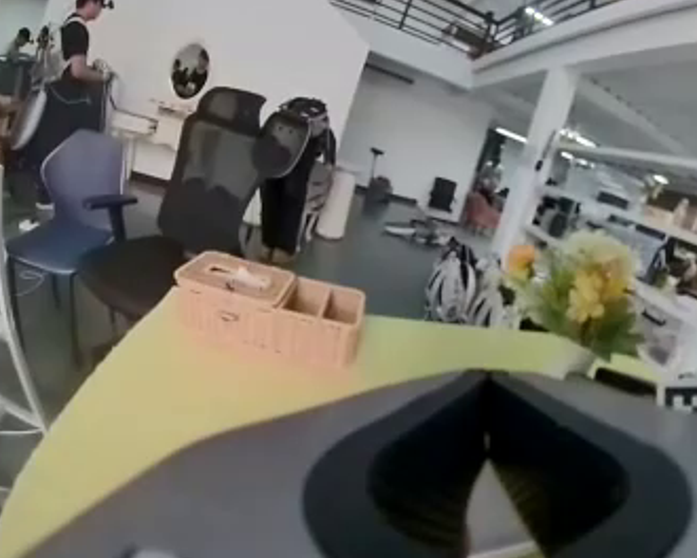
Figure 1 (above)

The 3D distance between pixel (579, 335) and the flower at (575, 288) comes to 63 mm.
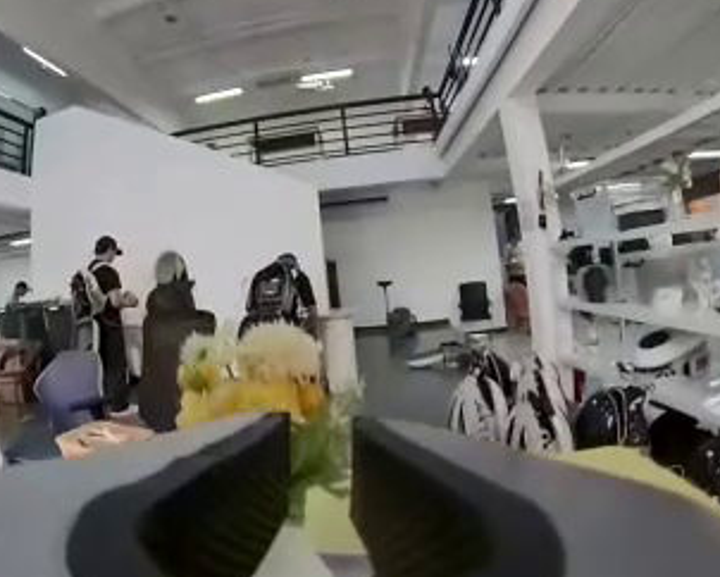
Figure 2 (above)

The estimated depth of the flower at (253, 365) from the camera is 299 mm.
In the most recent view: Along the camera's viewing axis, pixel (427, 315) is 6013 mm out.
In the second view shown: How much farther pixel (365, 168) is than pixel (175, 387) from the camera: 3530 mm.
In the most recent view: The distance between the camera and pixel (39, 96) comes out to 4780 mm.
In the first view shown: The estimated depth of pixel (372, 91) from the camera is 5126 mm.
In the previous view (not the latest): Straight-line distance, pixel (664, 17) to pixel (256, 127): 2631 mm.
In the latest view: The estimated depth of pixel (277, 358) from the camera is 309 mm.
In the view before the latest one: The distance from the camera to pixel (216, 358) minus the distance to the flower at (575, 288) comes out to 248 mm.
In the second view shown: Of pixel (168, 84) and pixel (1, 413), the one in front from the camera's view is pixel (1, 413).
